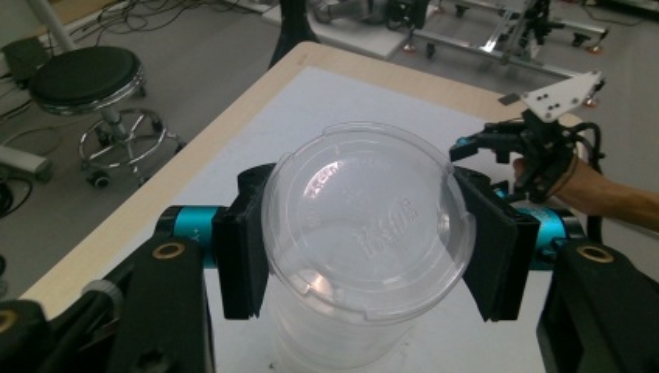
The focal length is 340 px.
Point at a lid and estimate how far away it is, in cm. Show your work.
Location: (369, 224)
Endpoints: (263, 223), (474, 223)
Size in the image = 474 - 263 = 211 px
Actual size: about 5.6 cm
Distance from the camera = focal length * actual size / size in the image = 340 * 5.6 / 211 = 9.0 cm
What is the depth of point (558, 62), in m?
1.69
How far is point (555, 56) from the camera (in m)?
1.73
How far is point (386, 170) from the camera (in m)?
0.10
